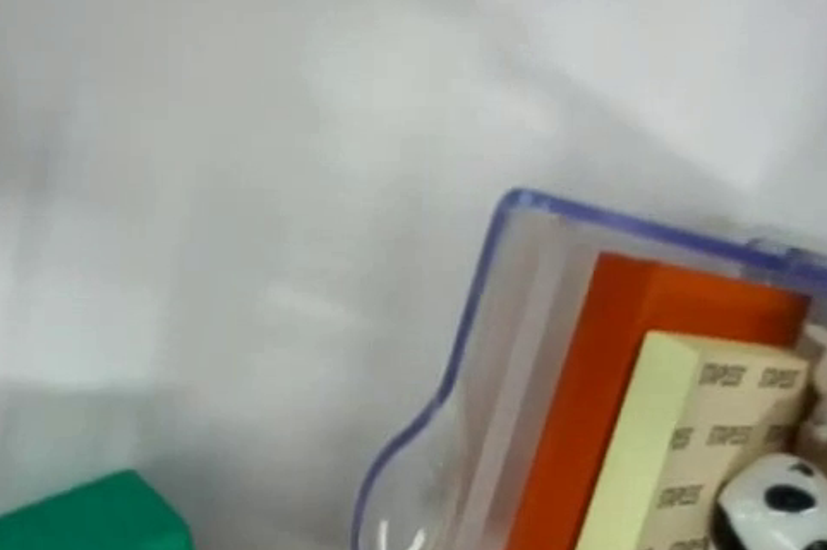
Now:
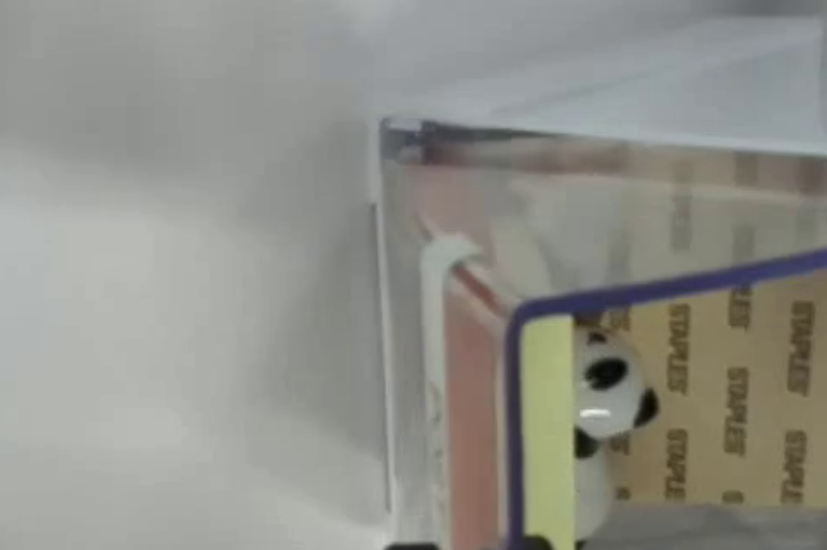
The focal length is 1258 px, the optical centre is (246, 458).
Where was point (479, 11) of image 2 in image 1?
out of view
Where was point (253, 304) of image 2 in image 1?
hidden
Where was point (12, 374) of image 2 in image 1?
[405, 371]
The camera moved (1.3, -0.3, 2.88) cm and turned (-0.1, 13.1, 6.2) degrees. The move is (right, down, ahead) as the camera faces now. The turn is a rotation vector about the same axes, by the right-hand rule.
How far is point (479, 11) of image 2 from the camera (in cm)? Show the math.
In image 1: out of view, so can't triangulate
Depth: about 26.3 cm
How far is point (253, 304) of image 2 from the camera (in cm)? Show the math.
In image 1: hidden, so can't triangulate
Depth: about 24.6 cm
